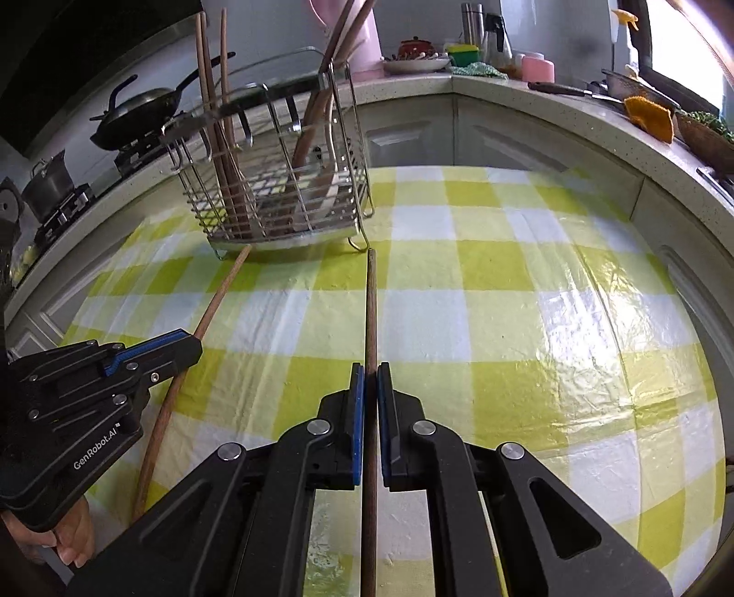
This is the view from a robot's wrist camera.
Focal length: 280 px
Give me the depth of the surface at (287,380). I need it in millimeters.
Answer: 170 millimetres.
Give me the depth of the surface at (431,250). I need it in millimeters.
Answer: 228 millimetres.
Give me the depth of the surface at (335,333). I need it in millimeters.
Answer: 188 millimetres.
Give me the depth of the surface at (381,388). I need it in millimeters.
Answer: 101 millimetres.
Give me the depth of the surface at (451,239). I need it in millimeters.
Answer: 234 millimetres.
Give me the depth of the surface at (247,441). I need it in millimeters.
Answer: 145 millimetres.
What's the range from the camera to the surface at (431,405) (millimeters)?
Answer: 148 millimetres.
